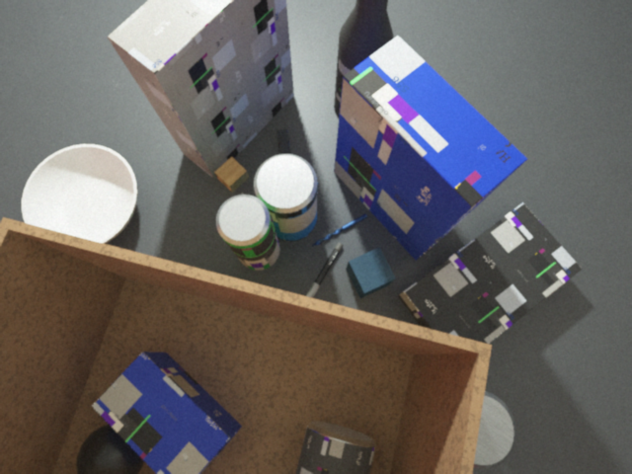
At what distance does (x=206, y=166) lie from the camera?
1.791 feet

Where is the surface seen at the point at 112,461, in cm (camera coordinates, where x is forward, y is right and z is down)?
(43.3, -20.2, 22.2)

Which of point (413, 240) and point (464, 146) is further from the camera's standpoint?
point (413, 240)

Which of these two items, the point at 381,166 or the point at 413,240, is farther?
the point at 413,240

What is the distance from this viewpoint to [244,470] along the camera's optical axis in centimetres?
48.9

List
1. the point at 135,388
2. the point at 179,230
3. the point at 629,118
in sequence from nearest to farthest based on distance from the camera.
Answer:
the point at 135,388, the point at 179,230, the point at 629,118

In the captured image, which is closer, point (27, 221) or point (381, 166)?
point (381, 166)

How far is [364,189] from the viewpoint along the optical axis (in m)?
0.532

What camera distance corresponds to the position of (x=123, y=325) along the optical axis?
0.530 m

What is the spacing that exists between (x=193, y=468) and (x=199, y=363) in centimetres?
12.3

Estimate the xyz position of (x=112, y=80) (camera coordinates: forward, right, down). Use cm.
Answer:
(62.3, -29.0, -22.3)

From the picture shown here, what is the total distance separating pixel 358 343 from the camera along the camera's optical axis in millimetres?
525

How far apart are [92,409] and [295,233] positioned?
0.310m

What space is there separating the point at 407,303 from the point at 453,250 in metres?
0.098

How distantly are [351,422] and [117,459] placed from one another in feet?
0.811

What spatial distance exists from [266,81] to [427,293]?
0.315 meters

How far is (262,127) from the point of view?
1.968 ft

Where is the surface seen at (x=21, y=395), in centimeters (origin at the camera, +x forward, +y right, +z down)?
(40.1, -27.0, 14.5)

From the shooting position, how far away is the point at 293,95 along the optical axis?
0.614 meters

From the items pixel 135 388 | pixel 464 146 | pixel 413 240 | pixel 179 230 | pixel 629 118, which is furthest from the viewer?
pixel 629 118

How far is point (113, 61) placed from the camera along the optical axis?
2.072ft

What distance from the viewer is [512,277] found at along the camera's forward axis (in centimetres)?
50.9

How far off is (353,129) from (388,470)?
1.229 ft
